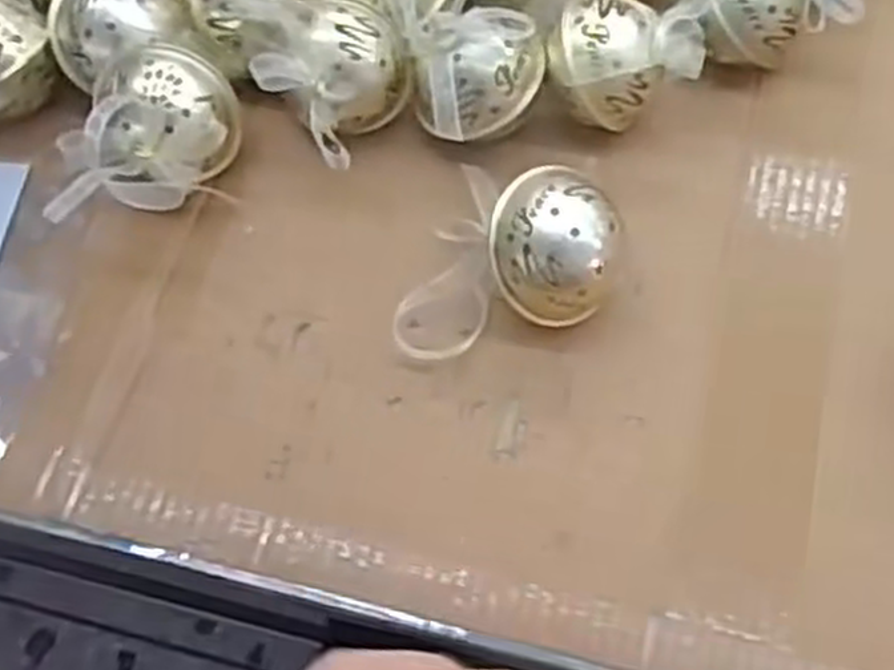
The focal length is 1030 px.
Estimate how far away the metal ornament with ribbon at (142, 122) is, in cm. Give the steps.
Edge pixels: (56, 140), (241, 140)
Actual size ≈ 7.7 cm
Apparent size = 241 − 56 = 185 px
Distance from the camera = focal length × actual size / apparent size = 1030 × 7.7 / 185 = 42.9 cm
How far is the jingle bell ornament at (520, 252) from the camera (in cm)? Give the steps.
Edge pixels: (399, 302), (605, 302)
Actual size ≈ 8.2 cm
Apparent size = 605 − 399 = 206 px
Distance from the camera = focal length × actual size / apparent size = 1030 × 8.2 / 206 = 41.0 cm
